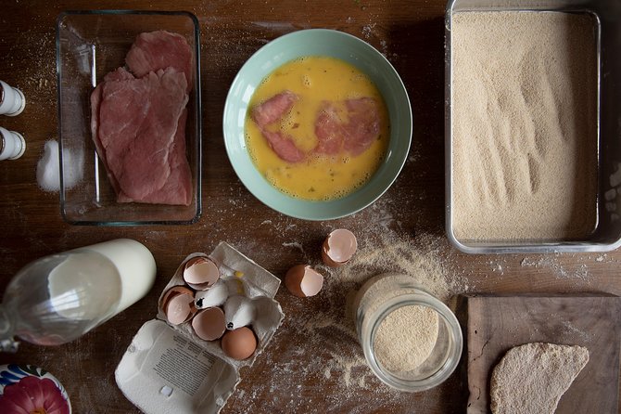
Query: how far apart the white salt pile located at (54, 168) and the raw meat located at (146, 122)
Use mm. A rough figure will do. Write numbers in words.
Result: one hundred twenty-eight millimetres
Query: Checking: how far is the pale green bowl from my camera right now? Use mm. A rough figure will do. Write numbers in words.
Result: eight hundred forty-one millimetres
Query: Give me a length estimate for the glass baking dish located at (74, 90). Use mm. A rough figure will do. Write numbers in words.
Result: two hundred forty-four millimetres
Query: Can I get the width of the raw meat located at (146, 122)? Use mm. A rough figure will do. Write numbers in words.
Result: one hundred eight millimetres
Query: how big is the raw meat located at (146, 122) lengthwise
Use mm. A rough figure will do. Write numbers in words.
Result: one hundred ninety-two millimetres
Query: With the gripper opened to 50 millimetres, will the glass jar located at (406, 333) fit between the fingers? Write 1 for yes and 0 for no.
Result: 0
